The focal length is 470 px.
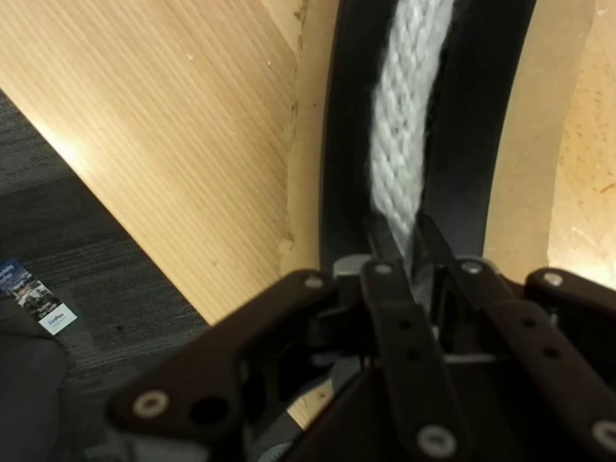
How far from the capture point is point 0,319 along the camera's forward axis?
1.331 metres

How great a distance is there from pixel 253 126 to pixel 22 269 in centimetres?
127.8

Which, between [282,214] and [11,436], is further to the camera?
[11,436]

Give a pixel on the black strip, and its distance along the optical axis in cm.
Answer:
[351,140], 16.5 cm

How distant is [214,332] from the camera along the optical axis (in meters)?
0.101

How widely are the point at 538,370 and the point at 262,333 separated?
54mm

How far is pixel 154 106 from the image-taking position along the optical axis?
24.4 cm

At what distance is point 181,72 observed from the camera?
23.8 cm

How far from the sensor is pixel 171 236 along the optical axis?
0.874ft

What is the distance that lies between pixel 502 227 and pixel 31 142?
1251 millimetres

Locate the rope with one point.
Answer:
(403, 116)

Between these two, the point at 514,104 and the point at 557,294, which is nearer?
the point at 557,294

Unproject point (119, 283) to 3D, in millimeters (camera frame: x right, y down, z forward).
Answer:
(-515, 143, 1306)

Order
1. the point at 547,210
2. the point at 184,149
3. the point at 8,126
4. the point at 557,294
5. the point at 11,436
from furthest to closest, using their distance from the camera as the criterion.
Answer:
the point at 8,126 → the point at 11,436 → the point at 184,149 → the point at 547,210 → the point at 557,294

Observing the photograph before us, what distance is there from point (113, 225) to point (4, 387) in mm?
445

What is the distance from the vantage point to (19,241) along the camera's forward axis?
125.6 cm

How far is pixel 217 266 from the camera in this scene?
0.893 ft

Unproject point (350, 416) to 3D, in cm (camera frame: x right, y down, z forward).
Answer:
(0.7, 3.2, 8.1)

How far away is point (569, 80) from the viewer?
0.603 ft
